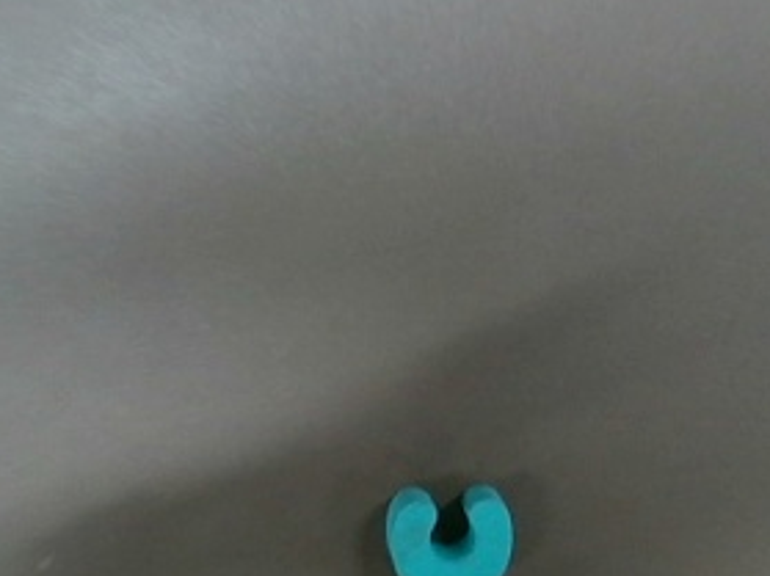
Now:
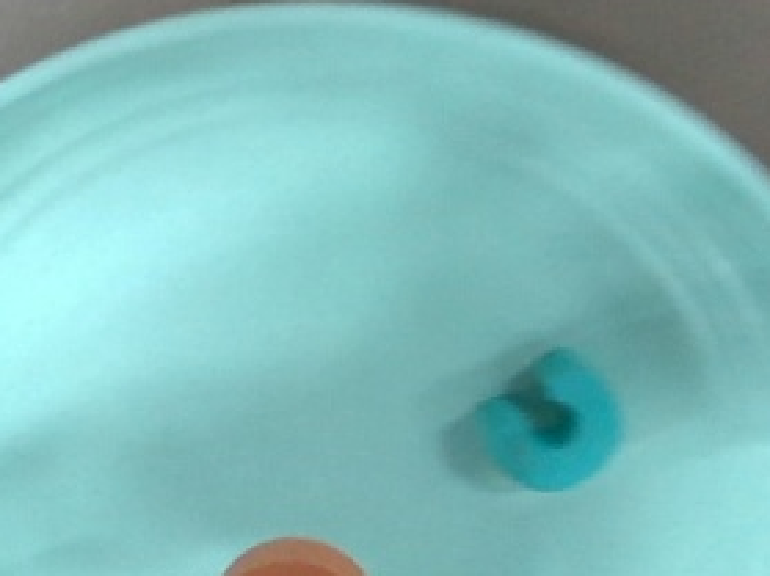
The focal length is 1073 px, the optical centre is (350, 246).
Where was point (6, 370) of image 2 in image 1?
out of view
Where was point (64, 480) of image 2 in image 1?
out of view
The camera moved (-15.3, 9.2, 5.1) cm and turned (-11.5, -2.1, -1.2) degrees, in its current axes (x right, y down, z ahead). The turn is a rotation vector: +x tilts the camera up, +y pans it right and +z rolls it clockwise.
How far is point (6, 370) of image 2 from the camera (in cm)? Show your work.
Match in image 1: out of view, so can't triangulate
Depth by eye ≈ 18.2 cm
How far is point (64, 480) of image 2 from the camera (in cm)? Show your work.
Match in image 1: out of view, so can't triangulate
Depth by eye ≈ 19.1 cm
